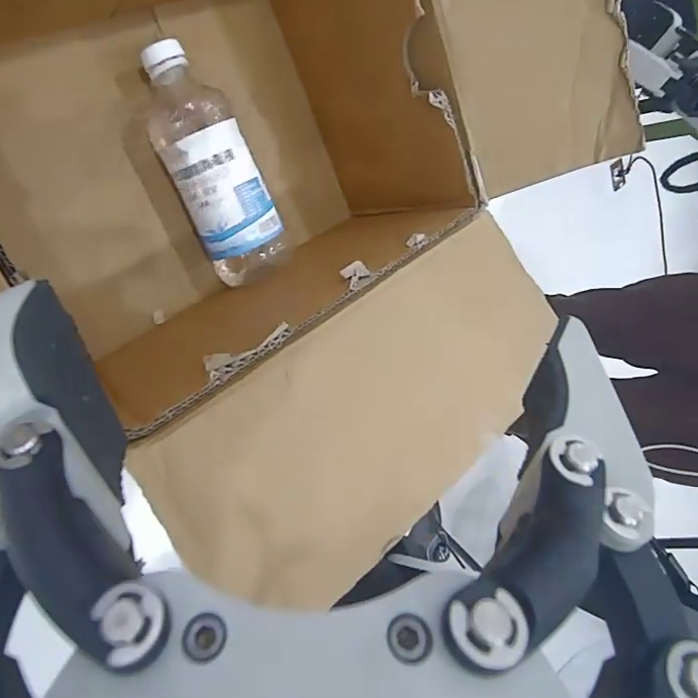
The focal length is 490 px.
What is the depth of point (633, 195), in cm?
215.3
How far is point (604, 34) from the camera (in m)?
0.321
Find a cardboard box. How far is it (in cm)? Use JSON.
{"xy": [417, 46], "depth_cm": 32.9}
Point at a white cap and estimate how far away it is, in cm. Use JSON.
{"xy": [166, 54], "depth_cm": 32.8}
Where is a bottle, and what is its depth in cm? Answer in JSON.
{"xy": [197, 138], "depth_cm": 33.3}
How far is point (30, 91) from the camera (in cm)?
32.2
